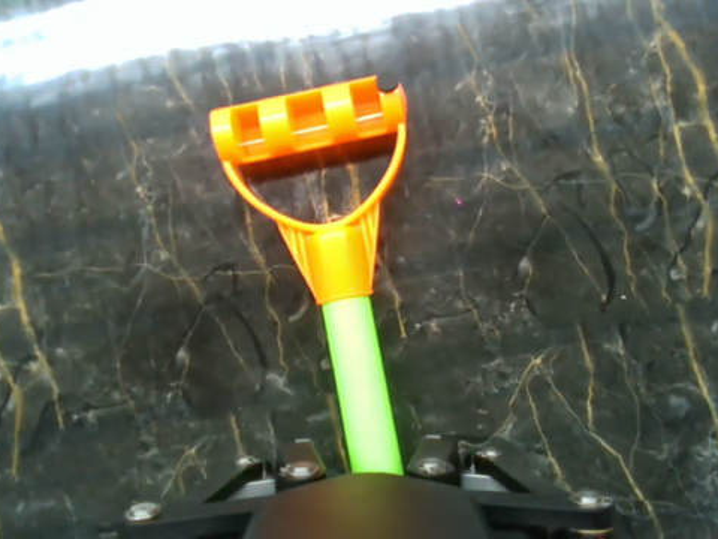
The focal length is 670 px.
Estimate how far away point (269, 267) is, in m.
0.280
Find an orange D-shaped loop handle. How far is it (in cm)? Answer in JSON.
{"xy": [311, 120], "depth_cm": 26.9}
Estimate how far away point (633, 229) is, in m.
0.275
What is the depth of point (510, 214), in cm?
27.8
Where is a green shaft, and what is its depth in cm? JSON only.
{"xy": [365, 413], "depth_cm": 22.1}
